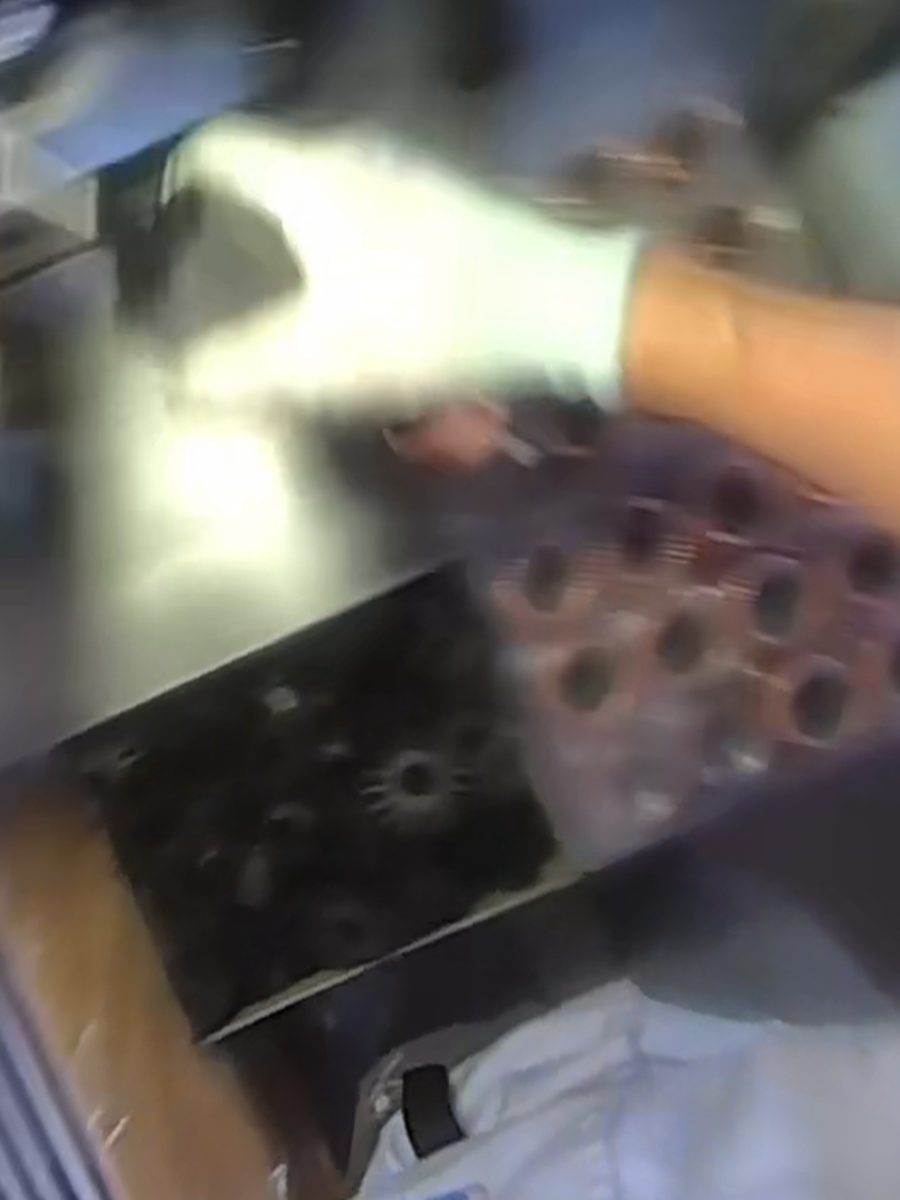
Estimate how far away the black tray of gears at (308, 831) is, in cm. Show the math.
Endpoints: (132, 890), (514, 717)
Real span ≈ 20.6 cm
Span in pixels = √((514 - 132)² + (890 - 717)²) = 419 px
Focal length ≈ 1190 px
Depth = focal length × real span / span in pixels = 1190 × 20.6 / 419 = 58.5 cm
